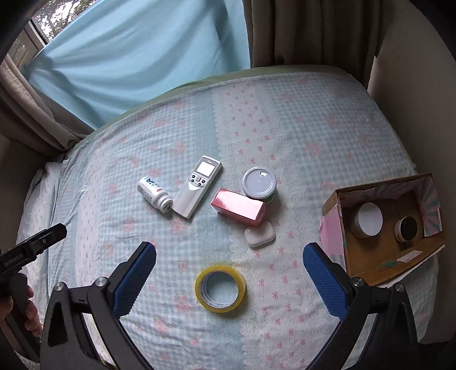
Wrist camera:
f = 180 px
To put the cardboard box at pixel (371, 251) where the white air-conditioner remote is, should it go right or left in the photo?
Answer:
left
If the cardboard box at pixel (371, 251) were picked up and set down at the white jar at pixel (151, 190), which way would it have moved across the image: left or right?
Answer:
left
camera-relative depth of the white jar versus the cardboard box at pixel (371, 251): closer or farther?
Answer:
farther
